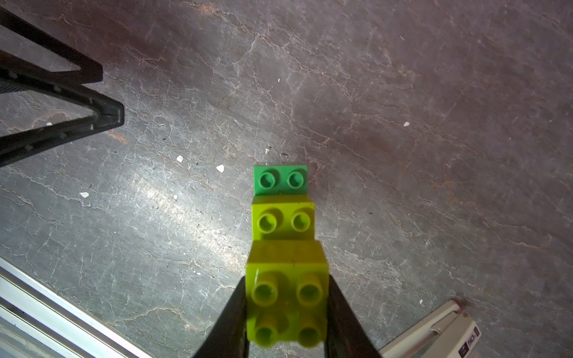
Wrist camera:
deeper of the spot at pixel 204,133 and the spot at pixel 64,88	the spot at pixel 204,133
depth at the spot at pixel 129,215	24.2 cm
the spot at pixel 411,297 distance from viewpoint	28.5 cm
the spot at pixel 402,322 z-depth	28.8 cm
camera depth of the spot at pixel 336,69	24.6 cm
